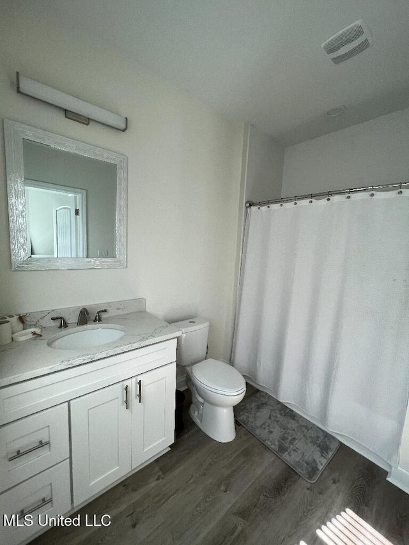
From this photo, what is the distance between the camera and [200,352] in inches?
71.1

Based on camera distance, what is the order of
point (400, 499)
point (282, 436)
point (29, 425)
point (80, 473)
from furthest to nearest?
1. point (282, 436)
2. point (400, 499)
3. point (80, 473)
4. point (29, 425)

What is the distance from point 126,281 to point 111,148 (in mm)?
899

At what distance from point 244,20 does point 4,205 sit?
1583 millimetres

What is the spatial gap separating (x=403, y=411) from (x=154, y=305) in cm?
177

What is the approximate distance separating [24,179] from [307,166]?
7.88 feet

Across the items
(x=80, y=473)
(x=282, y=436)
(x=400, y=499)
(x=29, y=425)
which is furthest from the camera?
(x=282, y=436)

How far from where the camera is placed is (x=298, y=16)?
108 cm

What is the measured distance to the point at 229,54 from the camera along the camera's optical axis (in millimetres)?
1322

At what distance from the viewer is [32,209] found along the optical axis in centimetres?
119

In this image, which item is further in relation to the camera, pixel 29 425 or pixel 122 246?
pixel 122 246

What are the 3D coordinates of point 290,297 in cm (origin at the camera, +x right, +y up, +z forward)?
(73, -21, 181)

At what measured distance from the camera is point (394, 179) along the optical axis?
5.69ft

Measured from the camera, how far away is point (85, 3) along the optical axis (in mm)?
1076

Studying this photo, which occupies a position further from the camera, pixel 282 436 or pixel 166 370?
pixel 282 436

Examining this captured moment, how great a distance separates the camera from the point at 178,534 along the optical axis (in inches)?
40.1

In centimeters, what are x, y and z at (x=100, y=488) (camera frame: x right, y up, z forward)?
(-53, -111, 110)

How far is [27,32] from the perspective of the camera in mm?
1099

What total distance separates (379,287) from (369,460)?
1180 millimetres

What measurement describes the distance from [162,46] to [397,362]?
241 cm

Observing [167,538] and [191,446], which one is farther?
[191,446]

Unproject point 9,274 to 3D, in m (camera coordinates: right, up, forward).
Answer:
(-1.05, -0.01, 1.16)

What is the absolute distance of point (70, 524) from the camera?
1035 millimetres
